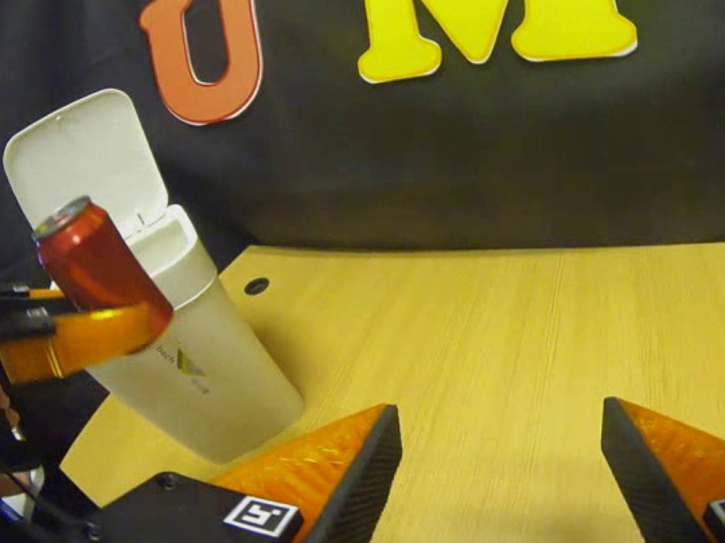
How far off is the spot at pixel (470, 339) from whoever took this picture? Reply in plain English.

The z-distance from the camera to the spot at pixel (470, 339) is 22.0 inches.

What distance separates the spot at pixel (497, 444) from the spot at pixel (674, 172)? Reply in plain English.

Taking depth into account, the spot at pixel (497, 444) and the spot at pixel (674, 172) are 18.0 inches apart.

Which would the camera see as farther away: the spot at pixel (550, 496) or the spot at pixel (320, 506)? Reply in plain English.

Out of the spot at pixel (550, 496) and the spot at pixel (320, 506), the one further from the camera is the spot at pixel (550, 496).

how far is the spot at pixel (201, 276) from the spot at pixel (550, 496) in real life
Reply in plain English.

The spot at pixel (550, 496) and the spot at pixel (201, 276) sit about 16.0 inches from each other.

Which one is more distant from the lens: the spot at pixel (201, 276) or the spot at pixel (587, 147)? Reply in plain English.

For the spot at pixel (201, 276) versus the spot at pixel (587, 147), the deeper object is the spot at pixel (587, 147).

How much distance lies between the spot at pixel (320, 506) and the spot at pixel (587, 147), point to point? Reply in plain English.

The distance of the spot at pixel (320, 506) from the spot at pixel (587, 147) is about 21.7 inches.

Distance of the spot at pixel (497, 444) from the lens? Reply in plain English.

The spot at pixel (497, 444) appears at a camera distance of 16.3 inches.

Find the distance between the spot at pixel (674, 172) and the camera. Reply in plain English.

The camera sees the spot at pixel (674, 172) at a depth of 17.8 inches.

